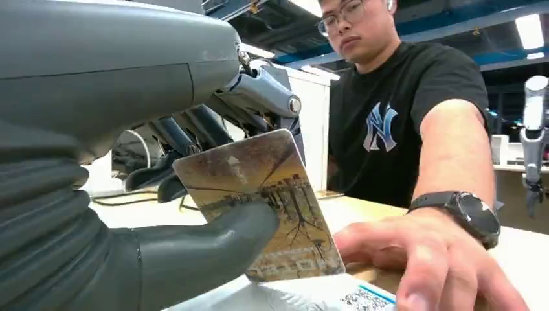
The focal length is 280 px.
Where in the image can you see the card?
(291, 206)

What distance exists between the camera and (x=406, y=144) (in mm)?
601
